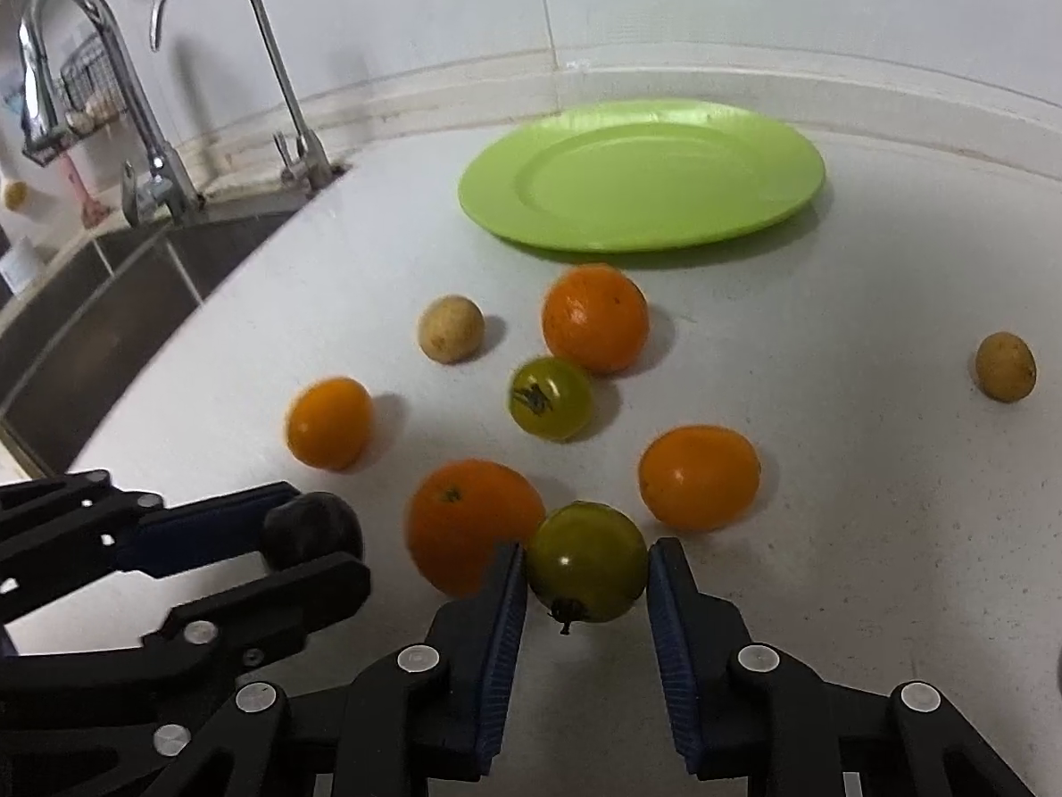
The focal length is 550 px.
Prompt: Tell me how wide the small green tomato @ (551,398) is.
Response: about 1.2 inches

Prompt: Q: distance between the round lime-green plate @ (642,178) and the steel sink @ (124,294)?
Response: about 21.0 inches

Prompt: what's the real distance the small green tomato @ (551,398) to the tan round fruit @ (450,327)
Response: about 2.5 inches

